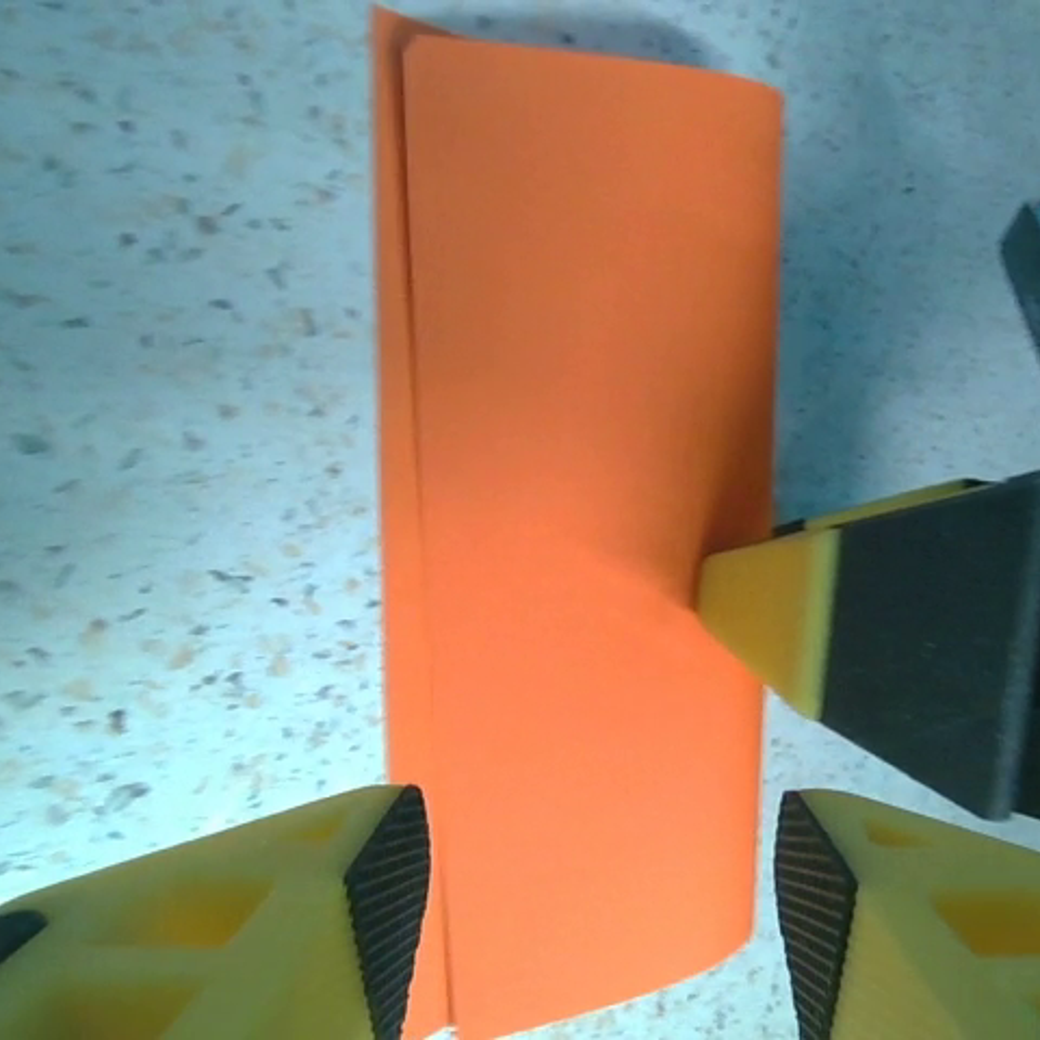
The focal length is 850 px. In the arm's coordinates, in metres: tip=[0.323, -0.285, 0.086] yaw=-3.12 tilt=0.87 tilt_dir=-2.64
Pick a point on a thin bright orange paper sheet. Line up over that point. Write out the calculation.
Thin bright orange paper sheet: at (577, 204)
Spot straight below the gripper: (290, 684)
Offset right in the image: about 0.057 m
Offset up in the image: about 0.087 m
Image right, in the arm's axes = (cos(yaw), sin(yaw)) = (cos(-3.12), sin(-3.12)) = (-1.000, -0.022)
Image up, in the arm's axes = (-sin(yaw), cos(yaw)) = (0.022, -1.000)
Move = offset right * image right + offset up * image up = 0.057 * (-1.000, -0.022) + 0.087 * (0.022, -1.000) = (-0.055, -0.088) m
New position = tip + move = (0.323, -0.285) + (-0.055, -0.088) = (0.268, -0.373) m
Length of the move = sqrt((-0.055)^2 + (-0.088)^2) = 0.104 m
Lined up already (within 0.02 m)? 0.104 >= 0.02, so no
